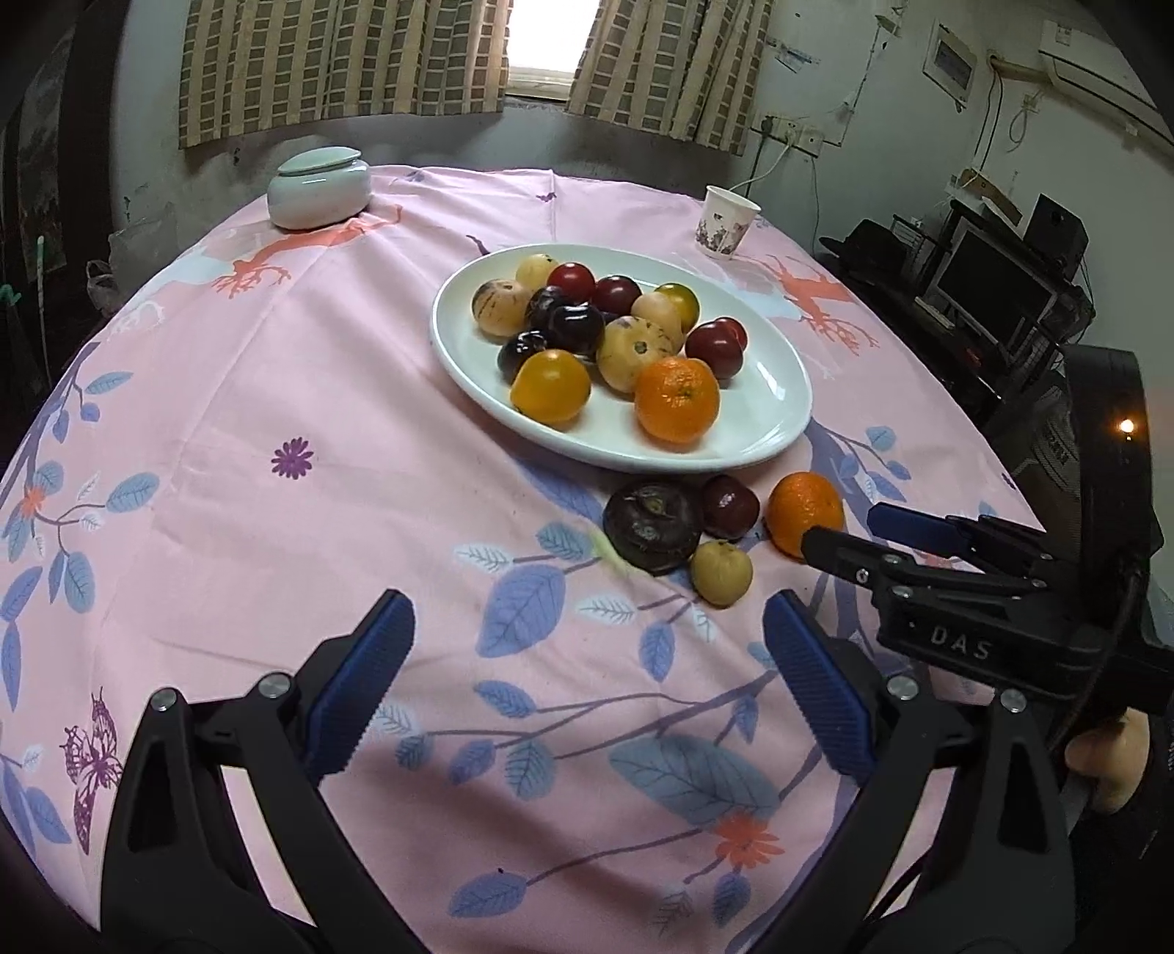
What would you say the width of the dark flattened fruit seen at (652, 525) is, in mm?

around 44 millimetres

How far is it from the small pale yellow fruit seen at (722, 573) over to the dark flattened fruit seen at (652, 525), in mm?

around 36 millimetres

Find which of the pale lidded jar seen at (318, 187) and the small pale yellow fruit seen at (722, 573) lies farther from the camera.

the pale lidded jar

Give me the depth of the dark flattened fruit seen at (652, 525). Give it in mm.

around 191 millimetres

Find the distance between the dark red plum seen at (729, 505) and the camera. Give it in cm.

around 21.0 centimetres

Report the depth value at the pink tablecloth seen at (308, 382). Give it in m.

around 0.236 metres

